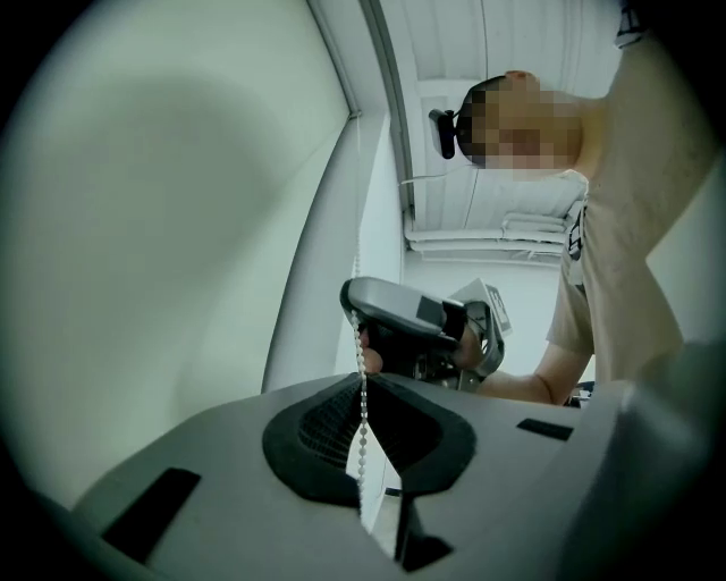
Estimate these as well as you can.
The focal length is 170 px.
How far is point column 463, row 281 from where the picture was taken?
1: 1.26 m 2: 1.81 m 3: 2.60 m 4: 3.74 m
2

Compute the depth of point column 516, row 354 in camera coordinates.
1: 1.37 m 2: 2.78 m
1

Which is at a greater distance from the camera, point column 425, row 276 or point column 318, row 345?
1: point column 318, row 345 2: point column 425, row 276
2

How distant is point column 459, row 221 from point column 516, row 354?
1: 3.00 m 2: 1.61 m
2

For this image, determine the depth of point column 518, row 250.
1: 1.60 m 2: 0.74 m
1

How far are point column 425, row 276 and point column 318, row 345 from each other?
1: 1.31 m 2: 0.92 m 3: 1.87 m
3

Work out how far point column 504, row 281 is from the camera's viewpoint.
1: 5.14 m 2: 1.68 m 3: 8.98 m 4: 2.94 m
2

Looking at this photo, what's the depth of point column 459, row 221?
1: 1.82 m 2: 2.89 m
1

